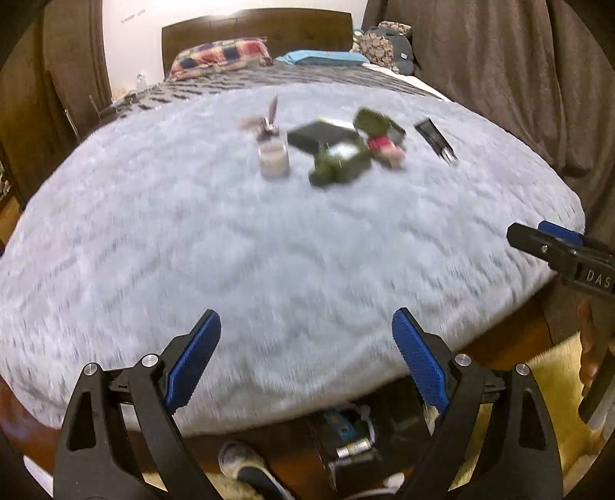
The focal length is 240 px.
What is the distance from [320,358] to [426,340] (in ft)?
0.268

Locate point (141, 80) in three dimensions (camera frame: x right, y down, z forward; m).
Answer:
(-1.321, -1.325, 1.153)

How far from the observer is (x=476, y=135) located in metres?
0.448

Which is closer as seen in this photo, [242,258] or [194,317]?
[194,317]

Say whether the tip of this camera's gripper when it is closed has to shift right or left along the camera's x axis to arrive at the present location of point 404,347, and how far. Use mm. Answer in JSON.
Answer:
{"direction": "right", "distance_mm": 45}

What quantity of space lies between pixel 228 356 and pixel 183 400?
0.258ft

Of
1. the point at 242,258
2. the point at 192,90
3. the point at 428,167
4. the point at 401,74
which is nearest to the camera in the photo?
the point at 242,258

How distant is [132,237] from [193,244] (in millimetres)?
72

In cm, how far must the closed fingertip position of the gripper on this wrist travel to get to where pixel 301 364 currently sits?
4.3

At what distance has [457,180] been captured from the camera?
0.254 m

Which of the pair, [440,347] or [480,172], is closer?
[440,347]

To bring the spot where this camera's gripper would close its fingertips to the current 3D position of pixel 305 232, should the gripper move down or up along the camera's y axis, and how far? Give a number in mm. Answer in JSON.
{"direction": "up", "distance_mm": 47}

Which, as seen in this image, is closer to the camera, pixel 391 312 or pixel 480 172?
pixel 391 312

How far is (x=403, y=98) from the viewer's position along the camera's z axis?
60.2 cm

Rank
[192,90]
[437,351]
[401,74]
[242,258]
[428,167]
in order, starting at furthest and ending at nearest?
[401,74] → [192,90] → [428,167] → [242,258] → [437,351]

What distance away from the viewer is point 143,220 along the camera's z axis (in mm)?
196

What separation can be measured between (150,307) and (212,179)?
15.8 cm

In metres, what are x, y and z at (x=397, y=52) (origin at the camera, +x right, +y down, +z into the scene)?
(0.618, -1.354, 1.137)

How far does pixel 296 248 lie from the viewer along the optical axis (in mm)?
182

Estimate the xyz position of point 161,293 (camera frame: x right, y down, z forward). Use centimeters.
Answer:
(-10.9, 3.4, 15.0)

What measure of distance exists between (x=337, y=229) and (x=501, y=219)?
21.3cm

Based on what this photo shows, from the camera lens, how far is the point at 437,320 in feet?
0.553

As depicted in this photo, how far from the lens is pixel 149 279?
6.11 inches

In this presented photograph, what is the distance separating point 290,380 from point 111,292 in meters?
0.160

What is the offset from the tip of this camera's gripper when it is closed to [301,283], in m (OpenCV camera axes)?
(-0.005, -0.010, 0.034)

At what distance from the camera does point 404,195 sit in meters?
0.226

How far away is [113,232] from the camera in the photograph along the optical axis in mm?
184
